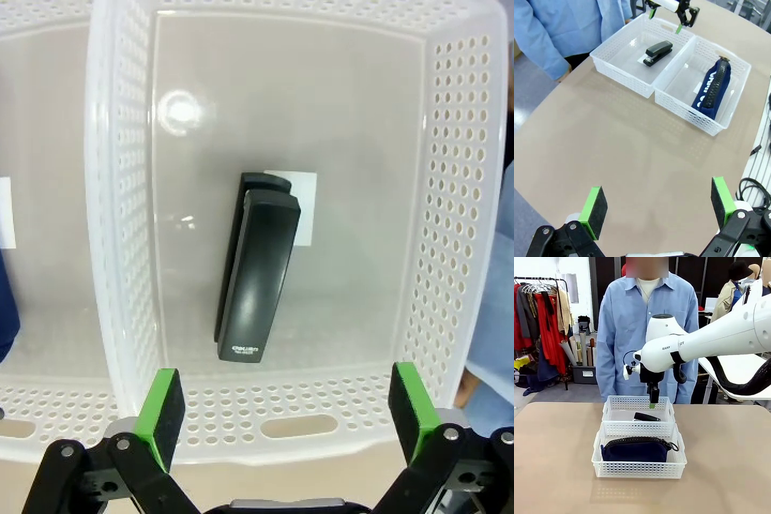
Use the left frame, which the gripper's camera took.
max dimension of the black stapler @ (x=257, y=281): 12 cm
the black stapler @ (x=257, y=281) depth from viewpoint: 22 cm
